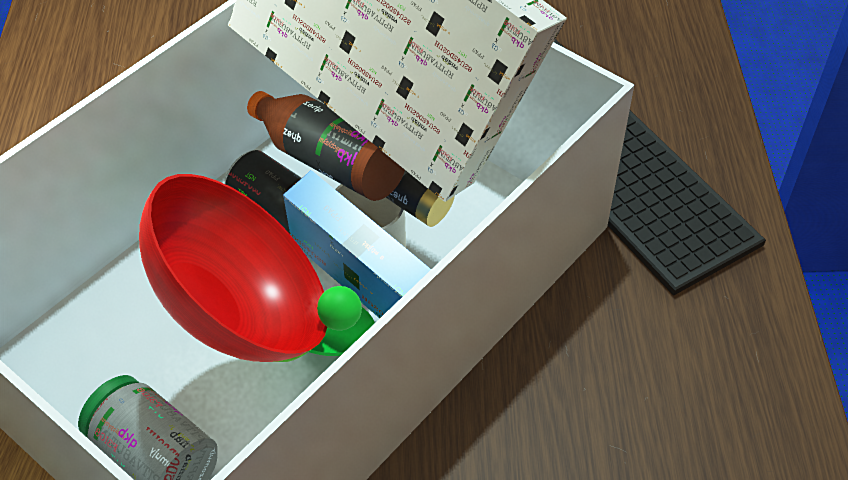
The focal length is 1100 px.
### Which one is less deep in the scene, the spot at pixel (639, 222) or the bowl near (229, 271)?
The bowl near (229, 271)

### Which one is less deep in the scene, the spot at pixel (247, 364) or the ball near (339, 308)?
The ball near (339, 308)

### Which one is less deep in the scene, the spot at pixel (677, 219) or the jar near (146, 433)?
The jar near (146, 433)

### What's the 3D distance the bowl near (229, 271) to the jar near (146, 433)? Roughly is fine. Write numbers in words.
Seventeen centimetres

